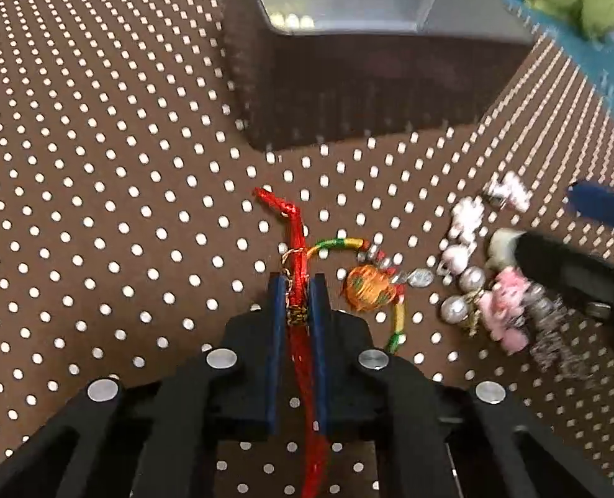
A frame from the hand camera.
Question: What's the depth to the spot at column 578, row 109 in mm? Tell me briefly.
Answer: Estimated at 244 mm.

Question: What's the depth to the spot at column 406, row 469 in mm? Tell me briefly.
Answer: Estimated at 54 mm.

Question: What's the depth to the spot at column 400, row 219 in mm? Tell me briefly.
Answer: Estimated at 169 mm.

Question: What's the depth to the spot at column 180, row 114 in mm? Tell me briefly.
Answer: Estimated at 168 mm.

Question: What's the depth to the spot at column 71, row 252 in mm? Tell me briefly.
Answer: Estimated at 133 mm.

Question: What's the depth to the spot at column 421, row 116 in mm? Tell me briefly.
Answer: Estimated at 180 mm.

